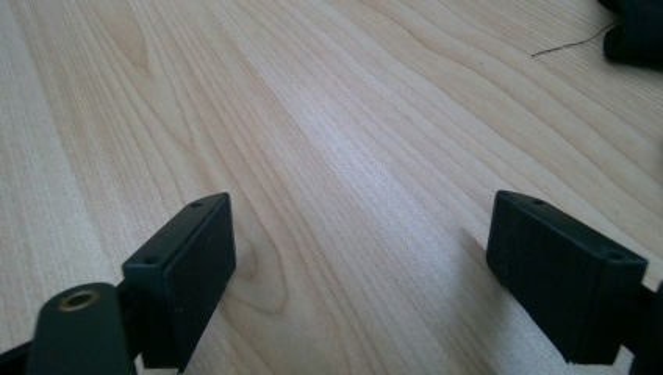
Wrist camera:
Looking at this photo, what's the depth of the surface at (441,346)? 9.0 centimeters
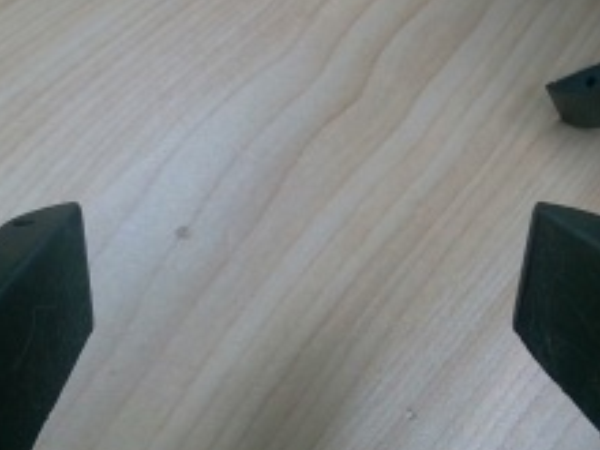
Looking at this photo, what's the depth of the surface at (525,396)? 15.3 centimeters
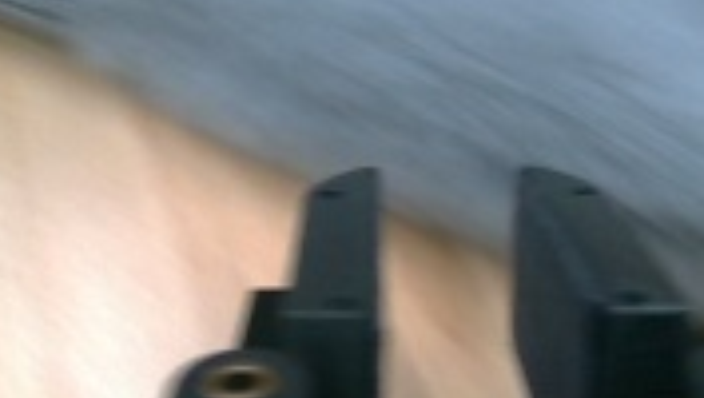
Looking at this photo, what's the depth of the surface at (324,364)? 7.2 centimeters
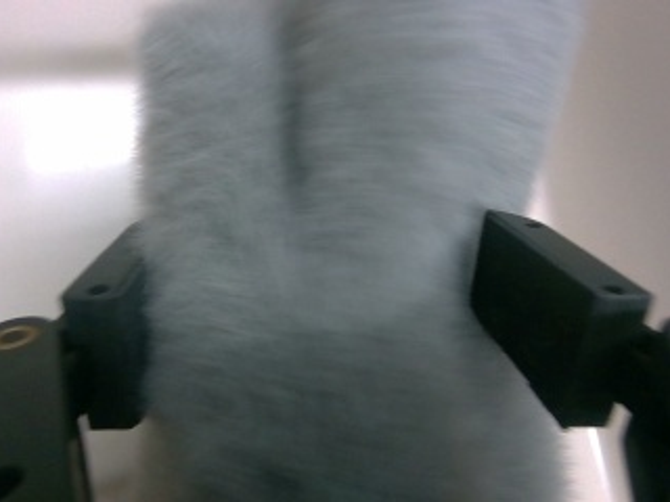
Looking at this photo, what's the depth of the surface at (231,323)? 8.2 centimeters
